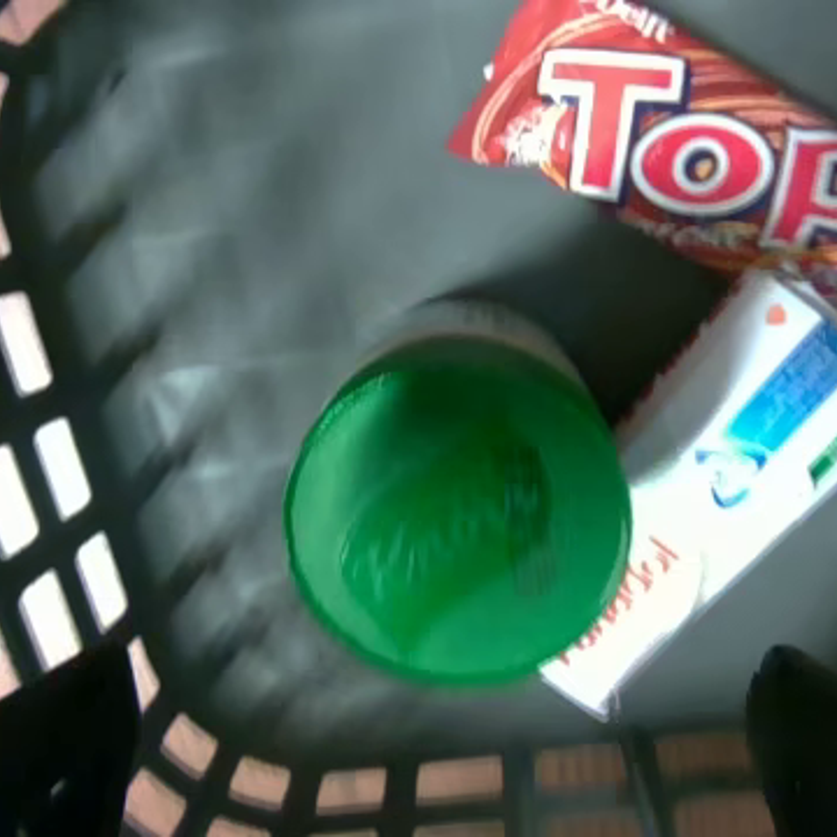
[request] Imagine someone sliding the green-lidded jar over to the white box located at [784, 398]. Right or left, in the image?
a) left b) right
[reply] b)
[request] Is the green-lidded jar narrow enough to fit between fingers with a 2 in opening?
a) Yes b) No
[reply] b)
